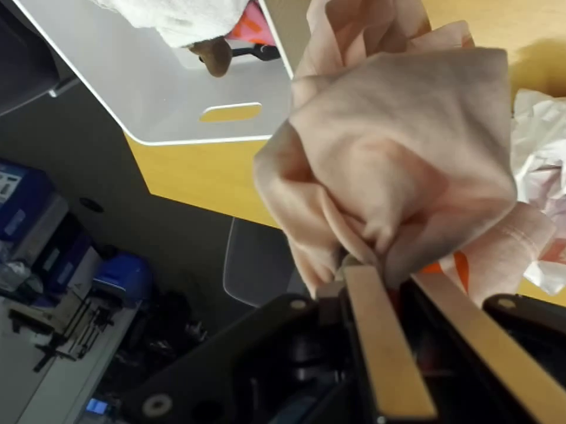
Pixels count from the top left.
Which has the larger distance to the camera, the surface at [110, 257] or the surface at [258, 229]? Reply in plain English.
The surface at [110, 257] lies farther out.
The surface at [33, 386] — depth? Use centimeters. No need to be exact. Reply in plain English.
The surface at [33, 386] sits about 431 cm away.
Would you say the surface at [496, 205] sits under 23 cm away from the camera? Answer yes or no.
yes
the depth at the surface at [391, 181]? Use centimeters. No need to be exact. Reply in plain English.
Looks like 13 cm.
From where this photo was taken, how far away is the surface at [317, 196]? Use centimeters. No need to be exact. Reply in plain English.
I'd say 14 cm.
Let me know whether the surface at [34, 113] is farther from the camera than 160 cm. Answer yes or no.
yes
